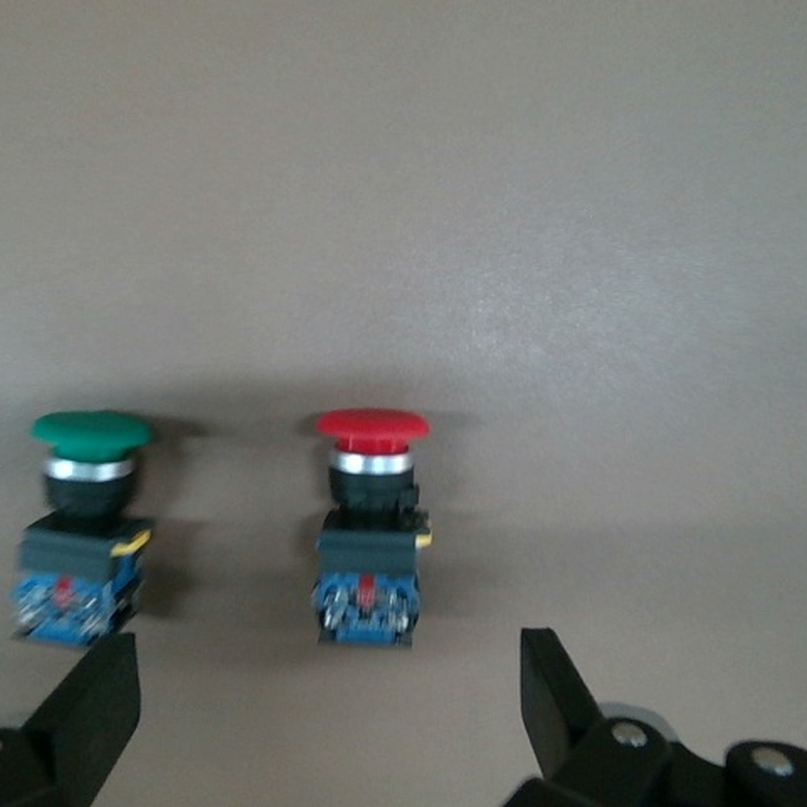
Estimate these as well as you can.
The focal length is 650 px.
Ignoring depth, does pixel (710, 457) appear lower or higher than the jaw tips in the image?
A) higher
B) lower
A
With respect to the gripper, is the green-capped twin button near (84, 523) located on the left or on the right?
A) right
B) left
B
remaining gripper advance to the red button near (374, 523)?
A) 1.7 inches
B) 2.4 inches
B
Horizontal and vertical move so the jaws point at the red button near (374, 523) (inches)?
0.5 inches right; 0.5 inches up
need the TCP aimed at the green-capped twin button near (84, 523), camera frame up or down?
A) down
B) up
B
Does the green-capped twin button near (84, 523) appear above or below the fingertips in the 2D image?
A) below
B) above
B
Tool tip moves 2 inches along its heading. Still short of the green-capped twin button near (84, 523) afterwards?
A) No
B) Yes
B
